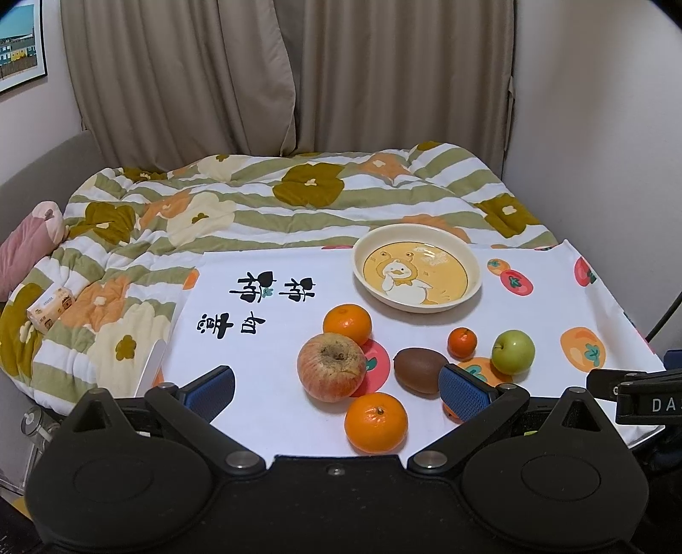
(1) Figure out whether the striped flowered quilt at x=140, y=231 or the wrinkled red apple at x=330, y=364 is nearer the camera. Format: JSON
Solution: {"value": "wrinkled red apple"}
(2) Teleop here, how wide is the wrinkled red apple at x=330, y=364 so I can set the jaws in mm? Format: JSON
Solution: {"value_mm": 70}
